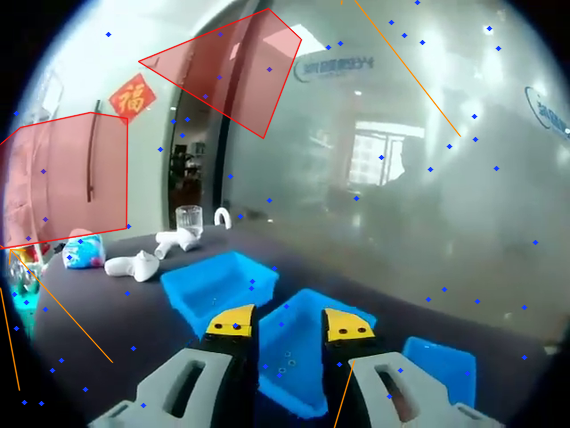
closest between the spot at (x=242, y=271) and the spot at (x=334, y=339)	the spot at (x=334, y=339)
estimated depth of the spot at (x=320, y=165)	44.2 centimeters
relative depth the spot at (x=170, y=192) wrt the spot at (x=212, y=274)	99.1 centimeters
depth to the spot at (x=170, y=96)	101.6 centimeters
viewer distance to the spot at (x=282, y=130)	49.4 centimeters
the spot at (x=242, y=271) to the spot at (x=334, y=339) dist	29.9 centimeters
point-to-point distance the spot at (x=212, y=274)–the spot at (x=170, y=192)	135.7 centimeters
